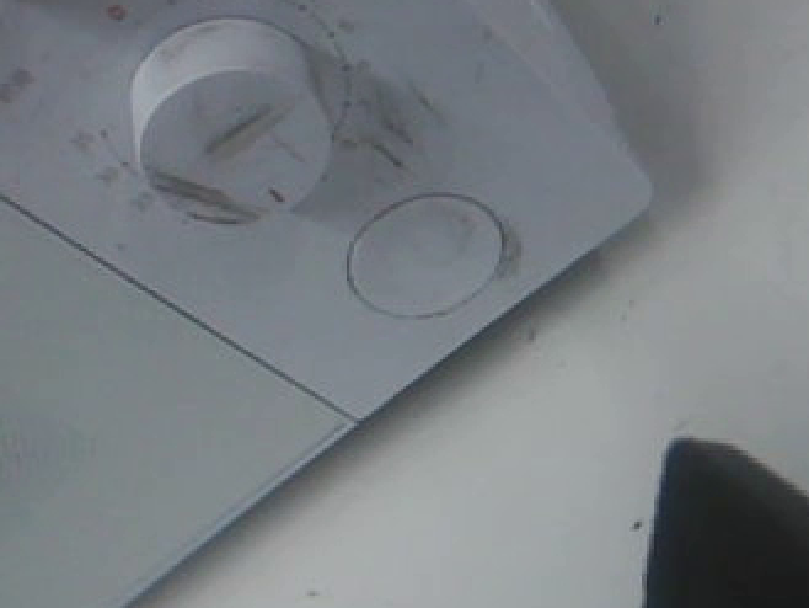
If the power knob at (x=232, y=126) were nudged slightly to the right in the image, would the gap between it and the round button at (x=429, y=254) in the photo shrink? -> Yes
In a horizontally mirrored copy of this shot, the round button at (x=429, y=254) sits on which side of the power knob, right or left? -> Left
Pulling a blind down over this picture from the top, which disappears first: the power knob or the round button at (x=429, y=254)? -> The power knob
